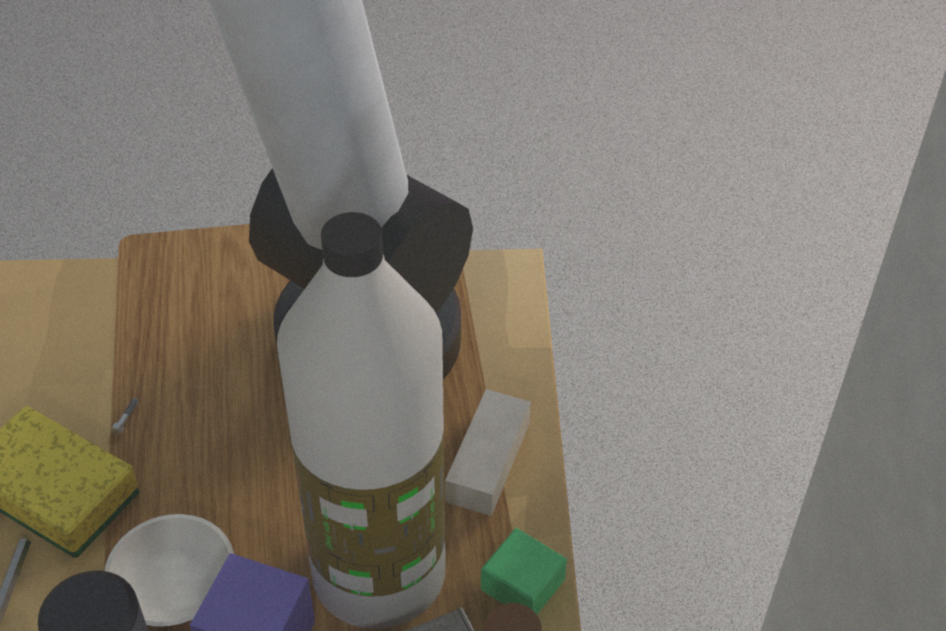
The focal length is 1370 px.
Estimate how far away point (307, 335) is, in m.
0.70
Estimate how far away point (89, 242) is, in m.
2.11
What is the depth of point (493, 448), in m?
0.94
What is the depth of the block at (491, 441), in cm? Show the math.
Physical size ≈ 8.7 cm
Opposite edges: (464, 507), (510, 396)
Apparent size = sqrt((510 - 464)^2 + (507 - 396)^2) = 120 px
Depth = focal length * physical size / apparent size = 1370 * 8.7 / 120 = 99.3 cm
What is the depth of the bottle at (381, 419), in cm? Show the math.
Physical size ≈ 8.5 cm
Opposite edges: (288, 421), (443, 419)
Apparent size = sqrt((443 - 288)^2 + (421 - 419)^2) = 155 px
Depth = focal length * physical size / apparent size = 1370 * 8.5 / 155 = 75.1 cm
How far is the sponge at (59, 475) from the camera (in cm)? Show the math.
Physical size ≈ 7.0 cm
Opposite edges: (27, 529), (83, 438)
Apparent size = sqrt((83 - 27)^2 + (529 - 438)^2) = 107 px
Depth = focal length * physical size / apparent size = 1370 * 7.0 / 107 = 89.6 cm
